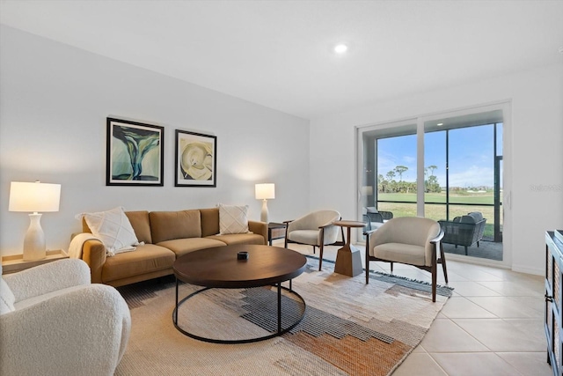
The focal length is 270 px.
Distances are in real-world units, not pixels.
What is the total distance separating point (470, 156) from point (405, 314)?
296 cm

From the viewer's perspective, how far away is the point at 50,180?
287 cm

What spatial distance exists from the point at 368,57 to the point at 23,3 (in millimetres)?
3351

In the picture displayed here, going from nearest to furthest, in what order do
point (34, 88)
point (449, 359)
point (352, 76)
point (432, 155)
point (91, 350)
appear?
point (91, 350), point (449, 359), point (34, 88), point (352, 76), point (432, 155)

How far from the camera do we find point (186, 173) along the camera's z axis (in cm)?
398

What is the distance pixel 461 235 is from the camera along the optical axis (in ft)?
13.7

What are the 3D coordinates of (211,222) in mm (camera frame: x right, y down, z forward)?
(-999, 490, 3887)

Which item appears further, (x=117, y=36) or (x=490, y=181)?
(x=490, y=181)

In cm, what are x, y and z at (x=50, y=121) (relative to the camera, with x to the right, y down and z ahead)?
(-244, -70, 288)

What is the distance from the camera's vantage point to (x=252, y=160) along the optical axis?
4914mm

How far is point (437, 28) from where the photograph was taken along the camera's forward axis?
2.63m

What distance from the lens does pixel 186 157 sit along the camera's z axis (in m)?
3.97

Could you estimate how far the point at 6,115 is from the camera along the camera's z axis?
2625 millimetres

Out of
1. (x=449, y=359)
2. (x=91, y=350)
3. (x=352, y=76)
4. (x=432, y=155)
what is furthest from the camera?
(x=432, y=155)

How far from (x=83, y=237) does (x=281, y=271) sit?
195 cm

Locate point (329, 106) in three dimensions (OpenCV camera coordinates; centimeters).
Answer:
(92, -155, 520)

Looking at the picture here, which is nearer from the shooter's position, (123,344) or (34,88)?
(123,344)

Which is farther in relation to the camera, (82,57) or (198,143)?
(198,143)

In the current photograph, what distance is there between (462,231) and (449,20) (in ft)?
9.92

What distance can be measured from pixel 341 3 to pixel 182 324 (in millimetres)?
2942

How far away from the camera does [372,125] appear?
5145 mm

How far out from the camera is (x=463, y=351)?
183 centimetres

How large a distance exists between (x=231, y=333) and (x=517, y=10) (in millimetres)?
3603
